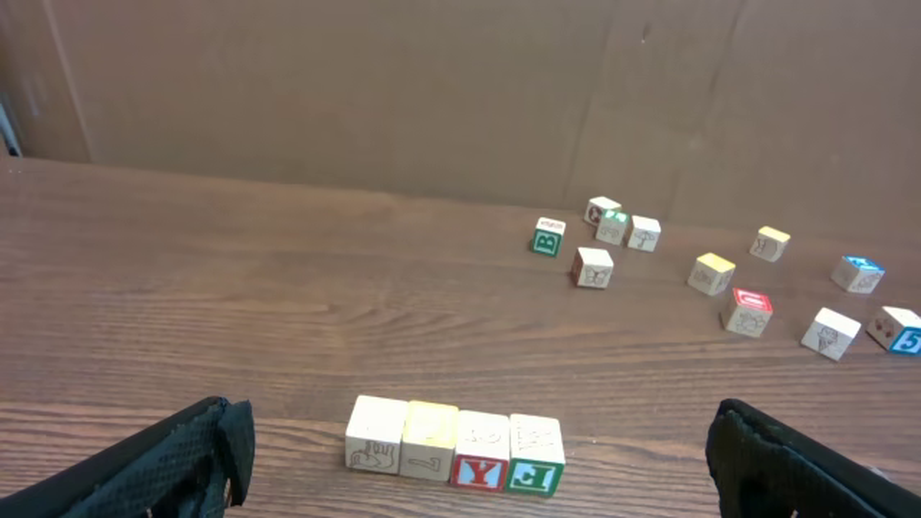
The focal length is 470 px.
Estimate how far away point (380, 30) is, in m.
0.53
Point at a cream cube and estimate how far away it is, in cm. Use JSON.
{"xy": [832, 330], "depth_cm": 40.4}
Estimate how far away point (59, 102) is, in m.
0.61
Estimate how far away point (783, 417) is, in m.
0.34
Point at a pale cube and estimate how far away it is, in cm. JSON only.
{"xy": [711, 272], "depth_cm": 47.4}
